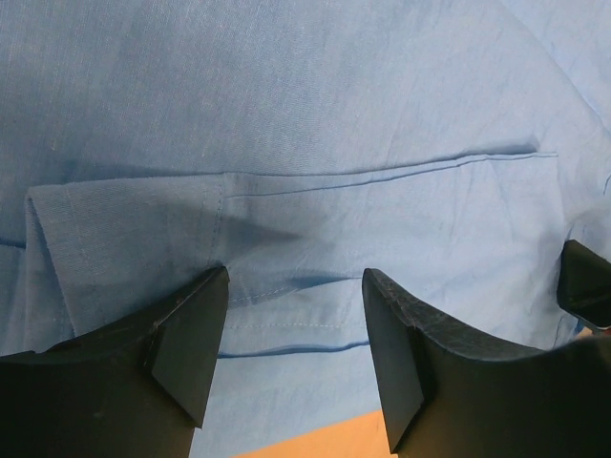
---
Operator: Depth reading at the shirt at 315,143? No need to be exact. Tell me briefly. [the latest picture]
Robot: It's 15 cm away.
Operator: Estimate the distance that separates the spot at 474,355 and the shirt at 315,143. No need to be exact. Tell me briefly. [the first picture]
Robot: Somewhere around 10 cm.
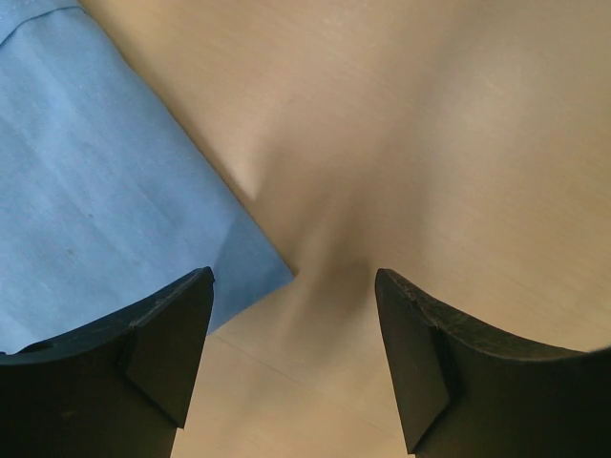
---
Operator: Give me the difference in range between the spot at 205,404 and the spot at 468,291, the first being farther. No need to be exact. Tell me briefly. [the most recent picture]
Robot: 3 cm more distance.
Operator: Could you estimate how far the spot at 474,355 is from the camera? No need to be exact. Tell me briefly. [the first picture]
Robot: Estimated at 6 cm.
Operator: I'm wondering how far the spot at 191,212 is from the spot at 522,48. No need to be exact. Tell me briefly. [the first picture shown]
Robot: 21 cm or so.
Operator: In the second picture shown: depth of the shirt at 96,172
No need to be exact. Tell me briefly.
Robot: Roughly 15 cm from the viewpoint.
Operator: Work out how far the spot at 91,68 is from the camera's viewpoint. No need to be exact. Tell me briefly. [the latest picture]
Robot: Roughly 14 cm.
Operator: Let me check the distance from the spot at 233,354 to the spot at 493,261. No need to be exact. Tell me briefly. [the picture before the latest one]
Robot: About 21 cm, straight-line.
